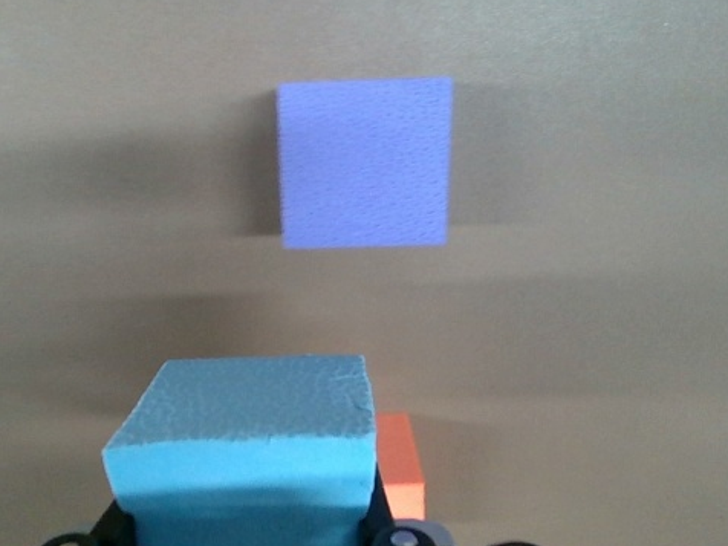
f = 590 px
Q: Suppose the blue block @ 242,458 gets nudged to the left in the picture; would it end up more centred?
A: no
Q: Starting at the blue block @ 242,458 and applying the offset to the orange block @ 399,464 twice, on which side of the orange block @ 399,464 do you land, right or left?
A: right
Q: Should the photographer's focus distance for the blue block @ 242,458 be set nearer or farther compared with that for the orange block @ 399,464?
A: nearer
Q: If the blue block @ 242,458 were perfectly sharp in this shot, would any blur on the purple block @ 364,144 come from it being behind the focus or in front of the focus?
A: behind the focus
